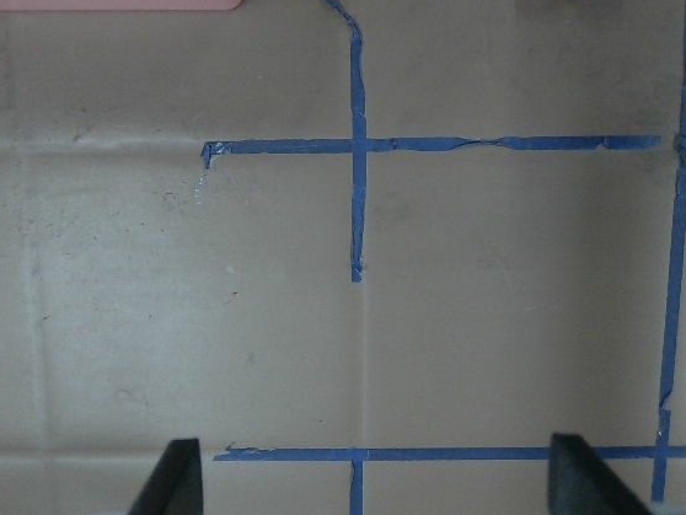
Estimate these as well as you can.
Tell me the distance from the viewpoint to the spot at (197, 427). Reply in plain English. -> Estimated at 45.2 centimeters.
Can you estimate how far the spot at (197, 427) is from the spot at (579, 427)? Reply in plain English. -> ~30.1 centimeters
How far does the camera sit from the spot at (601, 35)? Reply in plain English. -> Depth: 40.9 centimeters.
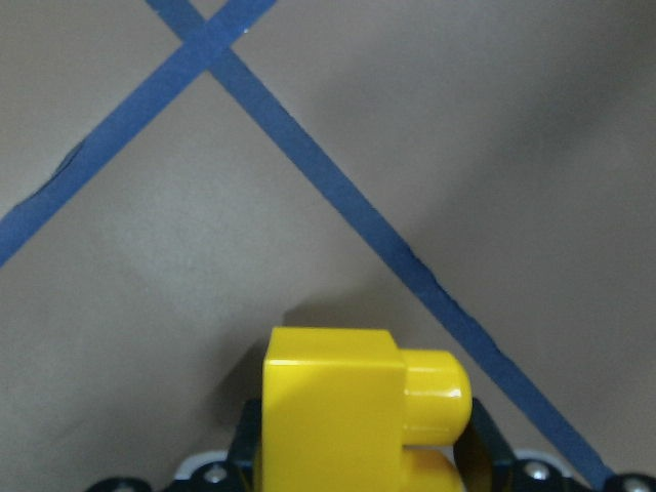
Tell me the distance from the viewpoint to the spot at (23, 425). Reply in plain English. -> Estimated at 16.3 centimeters.
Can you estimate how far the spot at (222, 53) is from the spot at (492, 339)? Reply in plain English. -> ~13.5 centimeters
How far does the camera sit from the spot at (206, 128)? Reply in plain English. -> Depth: 15.5 centimeters.
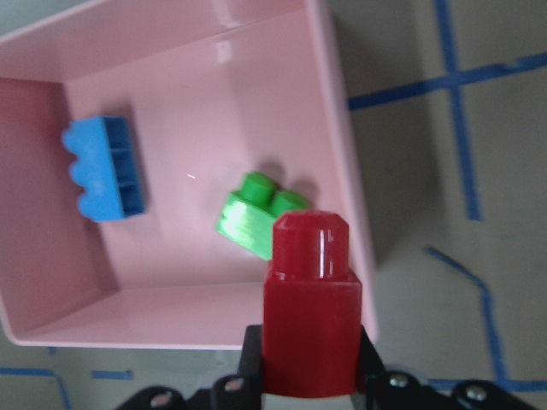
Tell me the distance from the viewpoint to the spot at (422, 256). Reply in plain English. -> Estimated at 31.8 centimeters.
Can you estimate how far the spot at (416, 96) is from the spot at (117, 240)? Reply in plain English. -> ~31.8 centimeters
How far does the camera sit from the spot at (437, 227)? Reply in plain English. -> Depth: 31.0 centimeters.
